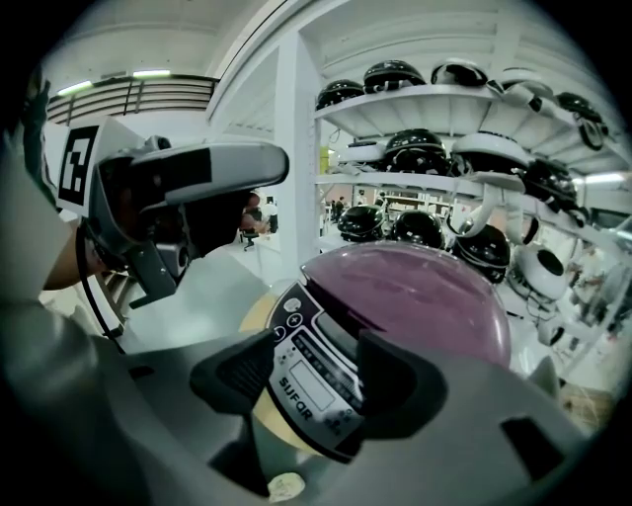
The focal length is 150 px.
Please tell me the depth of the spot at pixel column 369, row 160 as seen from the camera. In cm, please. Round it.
around 67 cm
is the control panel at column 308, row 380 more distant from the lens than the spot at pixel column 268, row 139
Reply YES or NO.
NO
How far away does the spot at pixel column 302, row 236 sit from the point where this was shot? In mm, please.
around 1019 mm
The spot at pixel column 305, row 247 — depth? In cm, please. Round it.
around 107 cm
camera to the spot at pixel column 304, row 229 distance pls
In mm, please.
around 1011 mm
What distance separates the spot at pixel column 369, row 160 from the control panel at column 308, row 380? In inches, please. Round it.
around 34 in
